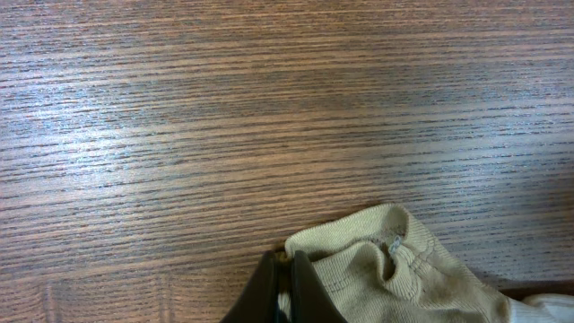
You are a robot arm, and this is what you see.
What's the distance to point (182, 187) from the camera position, in mm?
It's about 96 mm away.
Say how far point (319, 52) is from point (182, 187). Measure in mm.
~64 mm
Tell me how far into the scene point (399, 185) sits, measured from the camera. Measure in mm.
102 mm or so.
In this picture, how far from the camera is point (113, 185), in mm?
About 94 mm from the camera.
What's the spatial distance between point (128, 282) and point (399, 185), in mm?
Approximately 98 mm.
